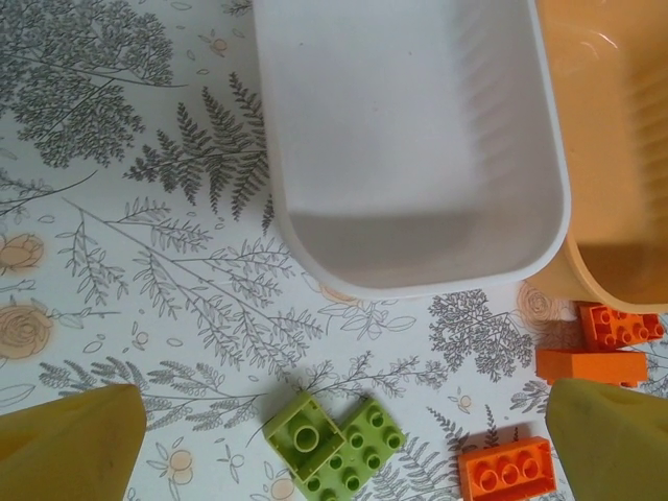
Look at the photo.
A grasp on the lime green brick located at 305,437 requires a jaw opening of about 1.2 inches.
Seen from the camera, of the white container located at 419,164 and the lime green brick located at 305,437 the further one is the white container.
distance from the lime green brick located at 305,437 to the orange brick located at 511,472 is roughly 5.5 inches
